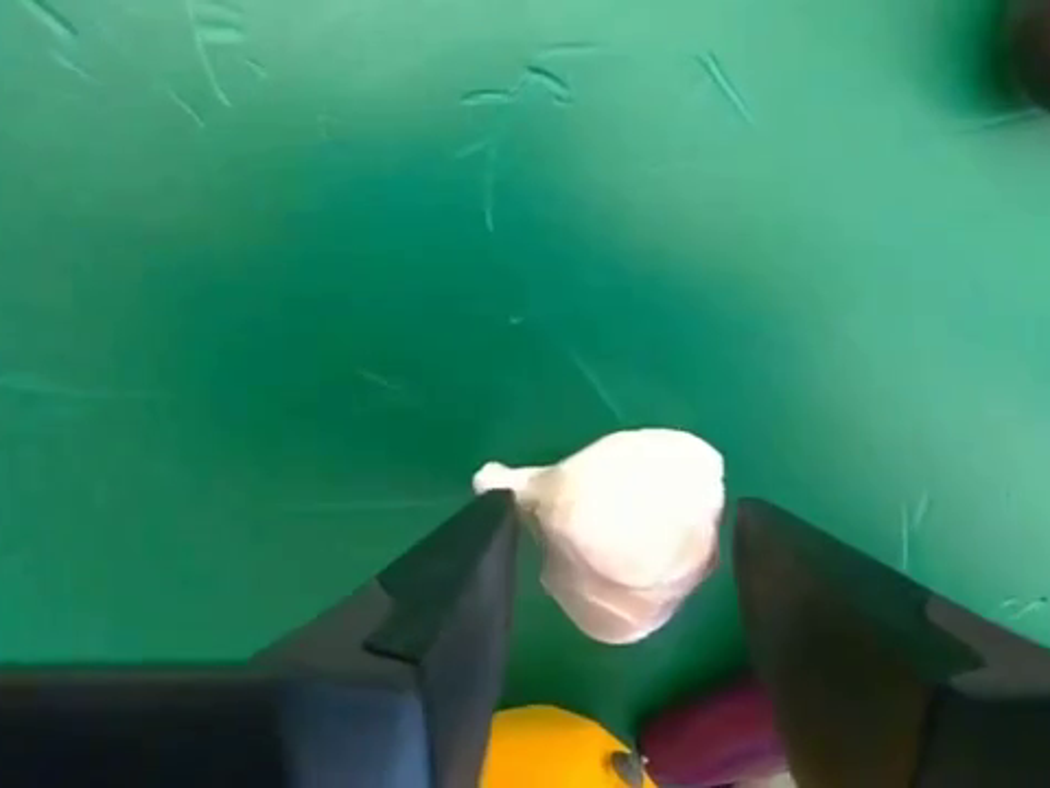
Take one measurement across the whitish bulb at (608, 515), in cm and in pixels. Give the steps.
Actual size ≈ 3.0 cm
Endpoints: (591, 442), (639, 640)
Apparent size = √((639 - 591)² + (640 - 442)²) = 204 px
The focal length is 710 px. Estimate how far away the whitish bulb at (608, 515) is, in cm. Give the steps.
Depth = focal length × actual size / apparent size = 710 × 3.0 / 204 = 10.4 cm
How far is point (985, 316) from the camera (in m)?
0.12
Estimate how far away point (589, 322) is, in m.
0.11
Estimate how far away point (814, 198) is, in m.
0.11
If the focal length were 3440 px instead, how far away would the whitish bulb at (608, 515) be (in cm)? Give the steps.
Depth = focal length × actual size / apparent size = 3440 × 3.0 / 204 = 50.6 cm
